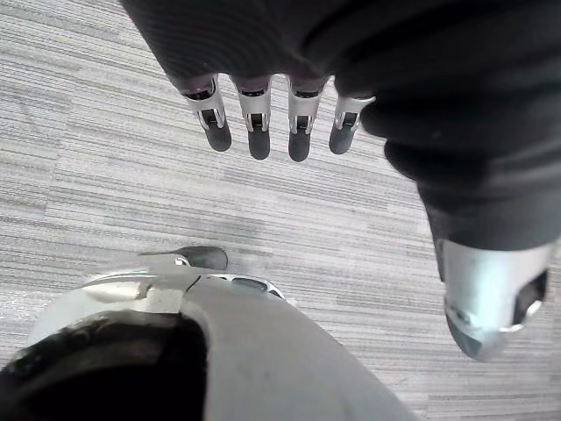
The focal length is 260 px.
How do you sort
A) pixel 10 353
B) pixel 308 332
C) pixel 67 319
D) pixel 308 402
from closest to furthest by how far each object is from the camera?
pixel 308 402 < pixel 308 332 < pixel 67 319 < pixel 10 353

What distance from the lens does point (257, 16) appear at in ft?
0.209

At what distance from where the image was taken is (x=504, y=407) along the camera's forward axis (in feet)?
2.579

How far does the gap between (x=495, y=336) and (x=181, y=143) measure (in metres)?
0.592

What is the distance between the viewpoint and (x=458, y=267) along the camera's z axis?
0.075m

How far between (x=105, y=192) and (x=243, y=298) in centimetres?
51.2

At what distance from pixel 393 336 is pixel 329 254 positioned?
0.931ft

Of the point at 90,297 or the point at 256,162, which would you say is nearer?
the point at 90,297

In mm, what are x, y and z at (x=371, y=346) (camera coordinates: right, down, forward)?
(213, 328, 683)

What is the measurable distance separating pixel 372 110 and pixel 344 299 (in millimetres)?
656

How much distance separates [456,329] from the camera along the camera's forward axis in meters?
0.087

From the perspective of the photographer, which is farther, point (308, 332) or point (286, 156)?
point (286, 156)

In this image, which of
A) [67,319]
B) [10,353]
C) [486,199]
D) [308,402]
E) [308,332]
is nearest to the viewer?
[486,199]

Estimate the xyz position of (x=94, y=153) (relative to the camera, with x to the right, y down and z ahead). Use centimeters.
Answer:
(-37.8, -12.7, 51.7)

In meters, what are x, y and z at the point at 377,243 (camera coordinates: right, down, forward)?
(0.235, 0.067, 0.702)

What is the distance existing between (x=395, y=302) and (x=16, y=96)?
940 mm

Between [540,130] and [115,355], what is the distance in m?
0.150

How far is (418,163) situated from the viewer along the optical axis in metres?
0.066

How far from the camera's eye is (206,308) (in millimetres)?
133

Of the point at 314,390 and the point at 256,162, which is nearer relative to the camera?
the point at 314,390

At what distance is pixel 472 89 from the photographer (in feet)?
0.159

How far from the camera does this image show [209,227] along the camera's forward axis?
1.891 ft

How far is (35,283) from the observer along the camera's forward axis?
48.7cm
